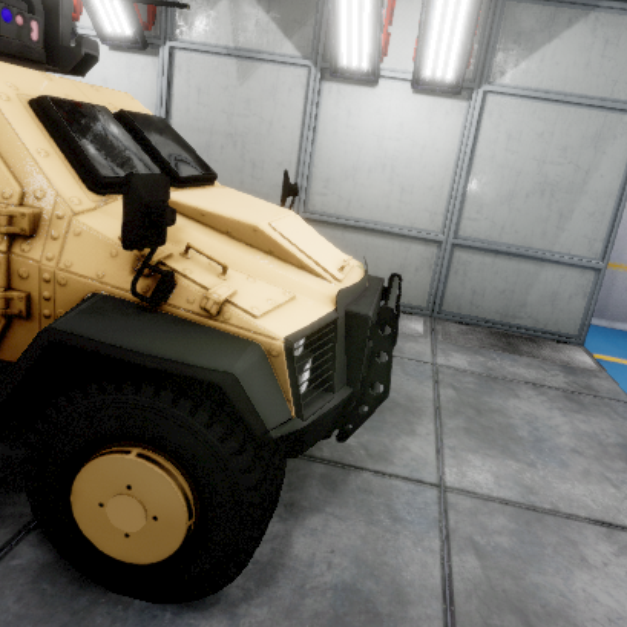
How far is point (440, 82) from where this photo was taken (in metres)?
5.53

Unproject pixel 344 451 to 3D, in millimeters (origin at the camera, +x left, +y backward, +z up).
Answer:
(-223, -3368, -922)

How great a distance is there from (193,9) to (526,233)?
199 inches

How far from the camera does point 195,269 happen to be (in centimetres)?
214

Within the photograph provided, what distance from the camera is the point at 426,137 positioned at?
5.93m

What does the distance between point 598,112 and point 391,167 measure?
8.23 ft

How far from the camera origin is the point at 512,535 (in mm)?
2774

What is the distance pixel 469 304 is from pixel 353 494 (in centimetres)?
410

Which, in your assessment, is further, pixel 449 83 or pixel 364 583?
pixel 449 83

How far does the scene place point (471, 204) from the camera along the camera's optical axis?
6.04 metres

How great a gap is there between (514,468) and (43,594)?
110 inches

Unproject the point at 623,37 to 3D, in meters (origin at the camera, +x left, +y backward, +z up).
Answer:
(-3.53, -5.15, 3.14)

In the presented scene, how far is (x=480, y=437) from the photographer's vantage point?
373 centimetres

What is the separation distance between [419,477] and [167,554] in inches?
68.1

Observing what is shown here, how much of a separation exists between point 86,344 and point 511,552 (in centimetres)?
237

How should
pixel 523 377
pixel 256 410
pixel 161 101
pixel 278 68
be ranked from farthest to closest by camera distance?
pixel 161 101
pixel 278 68
pixel 523 377
pixel 256 410

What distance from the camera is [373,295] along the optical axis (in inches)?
109

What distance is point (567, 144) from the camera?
18.4 ft

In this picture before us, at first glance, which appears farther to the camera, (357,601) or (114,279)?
(357,601)

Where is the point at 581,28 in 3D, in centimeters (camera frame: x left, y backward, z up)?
(-308, -522, 327)

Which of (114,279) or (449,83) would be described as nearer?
(114,279)

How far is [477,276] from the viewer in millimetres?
6289

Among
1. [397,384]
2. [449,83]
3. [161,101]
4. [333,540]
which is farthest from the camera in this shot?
[161,101]
